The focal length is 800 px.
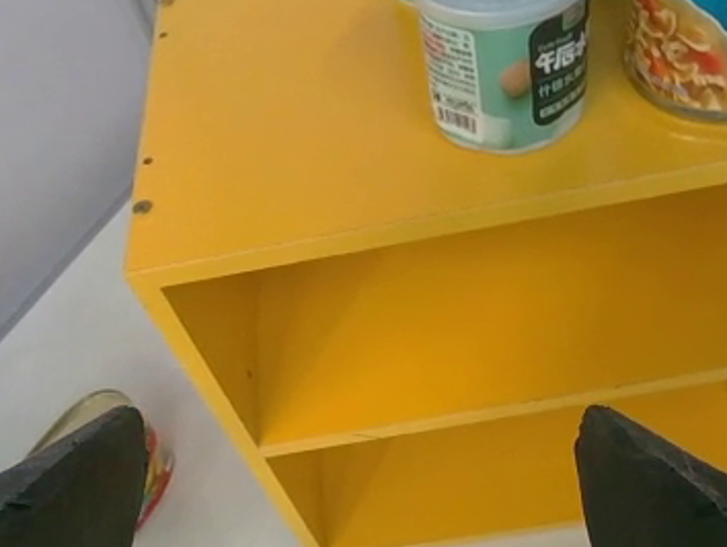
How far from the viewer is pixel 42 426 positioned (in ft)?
2.387

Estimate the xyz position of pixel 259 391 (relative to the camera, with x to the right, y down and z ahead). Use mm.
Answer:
(-62, 71, 477)

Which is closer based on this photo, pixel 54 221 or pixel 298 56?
pixel 298 56

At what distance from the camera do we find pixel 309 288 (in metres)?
0.524

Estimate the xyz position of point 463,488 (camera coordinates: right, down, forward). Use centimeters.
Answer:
(7.7, 16.6, 60.9)

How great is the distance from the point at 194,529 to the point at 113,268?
32.1 cm

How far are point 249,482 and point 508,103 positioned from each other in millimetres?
439

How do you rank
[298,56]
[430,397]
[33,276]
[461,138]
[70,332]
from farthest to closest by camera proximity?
[33,276], [70,332], [430,397], [298,56], [461,138]

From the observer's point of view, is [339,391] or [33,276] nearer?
[339,391]

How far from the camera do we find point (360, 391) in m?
0.466

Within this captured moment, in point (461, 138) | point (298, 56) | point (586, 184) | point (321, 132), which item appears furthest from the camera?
point (298, 56)

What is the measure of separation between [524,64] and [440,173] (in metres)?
0.058

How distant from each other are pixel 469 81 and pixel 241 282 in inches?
8.85

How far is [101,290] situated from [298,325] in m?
0.395

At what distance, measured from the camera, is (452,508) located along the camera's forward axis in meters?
0.599

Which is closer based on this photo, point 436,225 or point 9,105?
point 436,225

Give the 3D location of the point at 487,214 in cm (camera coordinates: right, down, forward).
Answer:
(5.0, -2.3, 32.4)

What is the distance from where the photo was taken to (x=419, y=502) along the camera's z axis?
607 mm

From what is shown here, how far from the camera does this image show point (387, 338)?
0.487 metres

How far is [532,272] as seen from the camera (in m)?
0.500

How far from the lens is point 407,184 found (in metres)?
0.338

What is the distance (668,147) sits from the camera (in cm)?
32.4

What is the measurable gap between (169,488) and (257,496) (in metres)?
0.080
